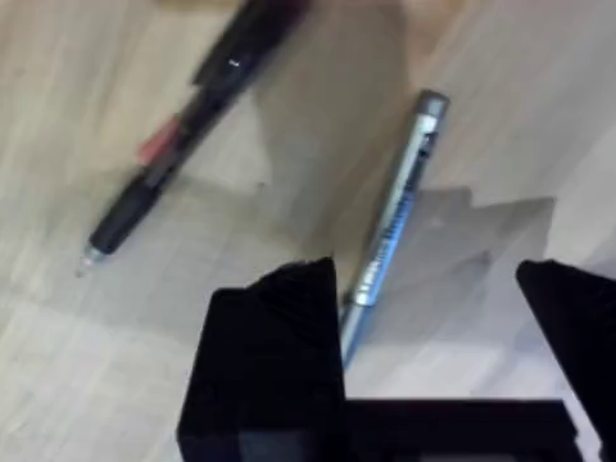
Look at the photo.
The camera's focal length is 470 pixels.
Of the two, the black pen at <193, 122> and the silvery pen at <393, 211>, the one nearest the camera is the black pen.
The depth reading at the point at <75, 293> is 20 centimeters.
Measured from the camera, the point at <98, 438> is 24 centimeters away.
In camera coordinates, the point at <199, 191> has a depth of 19 centimeters.
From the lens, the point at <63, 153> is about 17 centimeters away.
